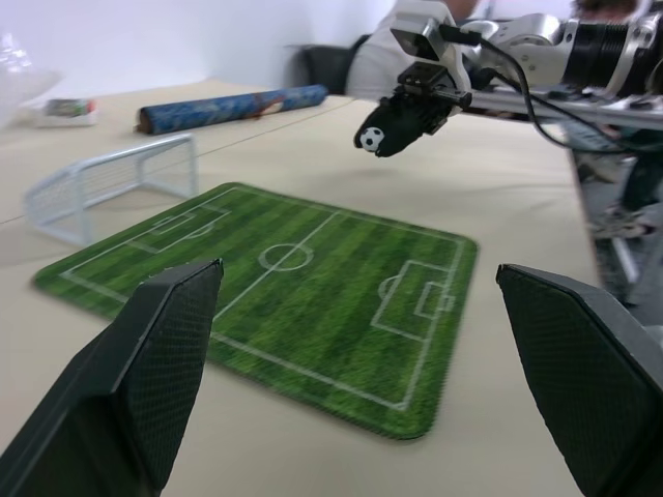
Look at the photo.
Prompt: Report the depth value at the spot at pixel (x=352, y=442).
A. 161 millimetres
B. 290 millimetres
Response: A

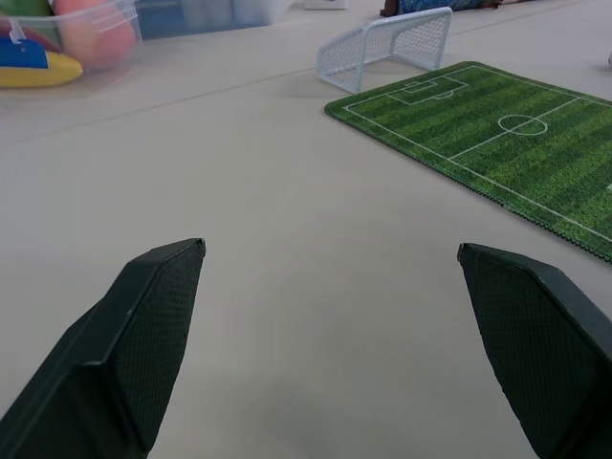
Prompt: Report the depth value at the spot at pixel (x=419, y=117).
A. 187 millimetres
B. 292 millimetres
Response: B

